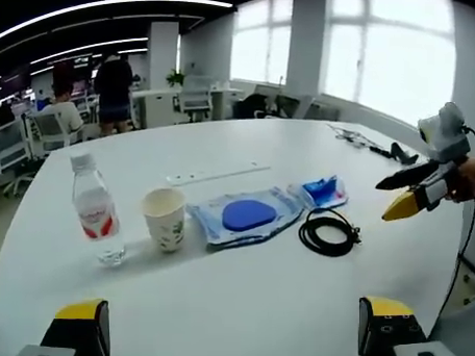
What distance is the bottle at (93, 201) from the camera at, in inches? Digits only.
9.2
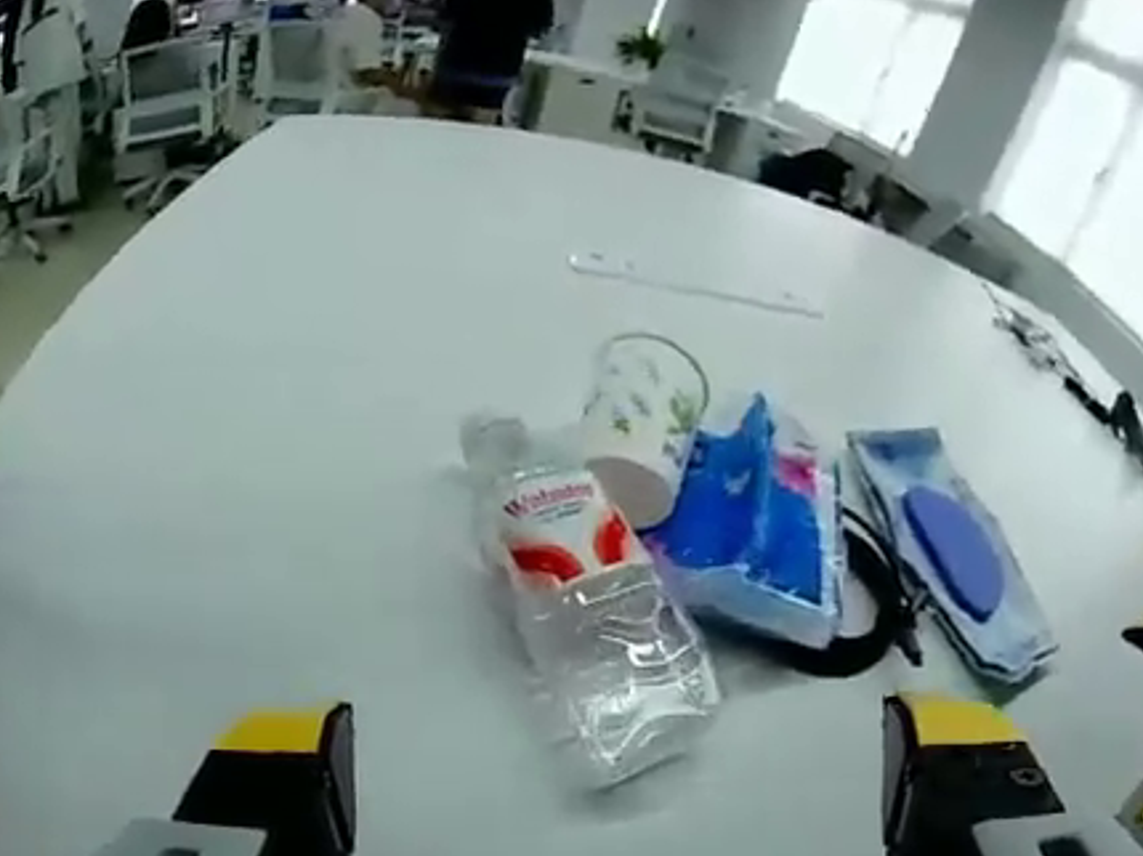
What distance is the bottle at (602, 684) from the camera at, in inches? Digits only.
7.9
